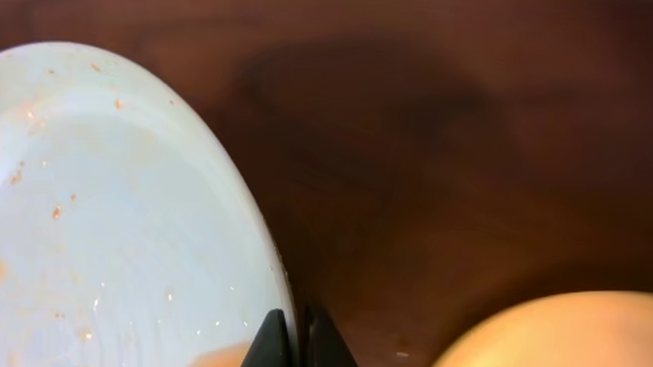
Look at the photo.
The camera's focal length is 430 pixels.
Could you estimate how far the spot at pixel 457,338 is from the camera in cm? -> 22.8 centimetres.
Could you estimate how far the spot at pixel 341,252 is from the camera in cm? -> 24.6 centimetres.
Could you estimate how far the spot at pixel 301,10 is from the camera in cm? -> 28.8 centimetres.
